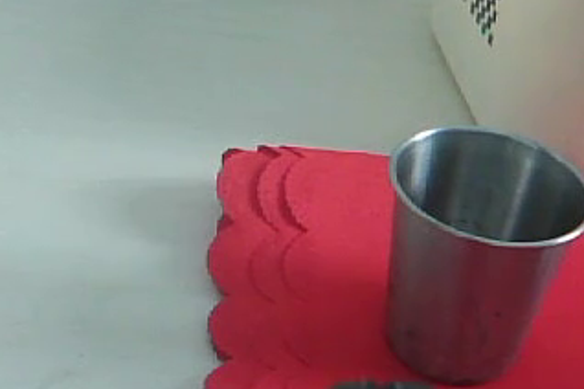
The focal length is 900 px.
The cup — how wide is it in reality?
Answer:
2.4 inches.
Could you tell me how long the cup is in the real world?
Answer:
3.9 inches.
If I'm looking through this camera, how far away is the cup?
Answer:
14.3 inches.
